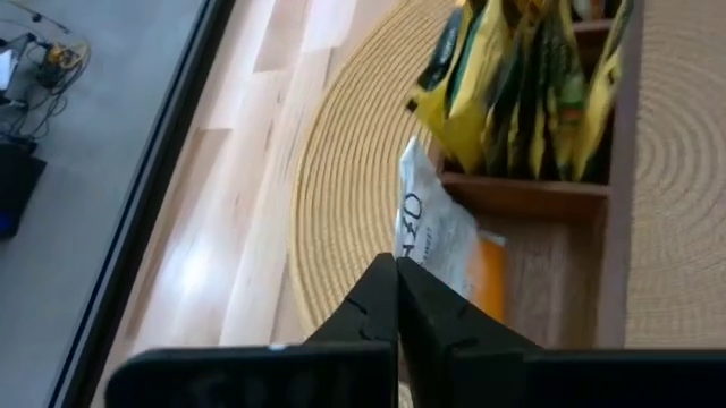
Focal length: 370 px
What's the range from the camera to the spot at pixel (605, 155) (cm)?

14.7

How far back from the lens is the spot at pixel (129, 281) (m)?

0.283

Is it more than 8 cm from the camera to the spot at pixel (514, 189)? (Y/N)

Y.

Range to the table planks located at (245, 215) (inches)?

10.6

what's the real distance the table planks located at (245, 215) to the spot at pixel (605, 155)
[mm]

223

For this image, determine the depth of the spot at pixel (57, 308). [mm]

1585

